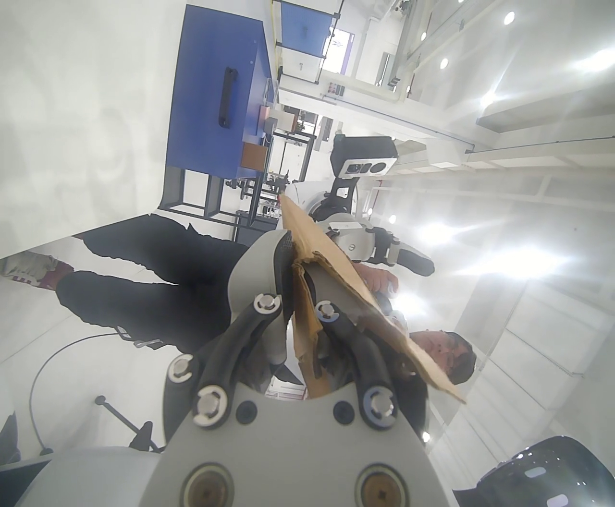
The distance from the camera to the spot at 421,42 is 197 in.
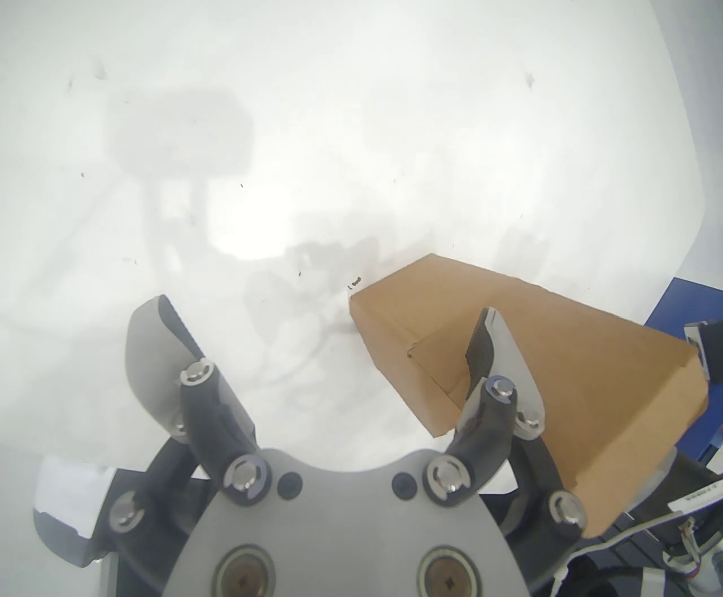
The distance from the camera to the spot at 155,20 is 5 in.
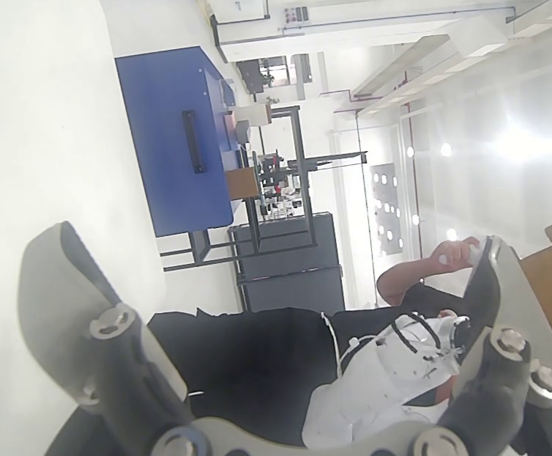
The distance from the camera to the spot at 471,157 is 259 in.
